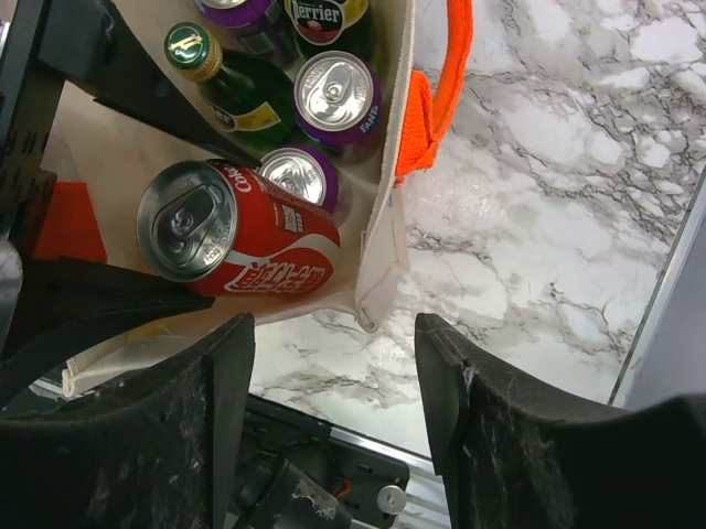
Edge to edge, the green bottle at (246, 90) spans 5 centimetres.
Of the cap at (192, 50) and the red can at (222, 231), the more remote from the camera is the cap.
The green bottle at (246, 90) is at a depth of 28 centimetres.
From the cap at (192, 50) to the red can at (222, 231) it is 11 centimetres.
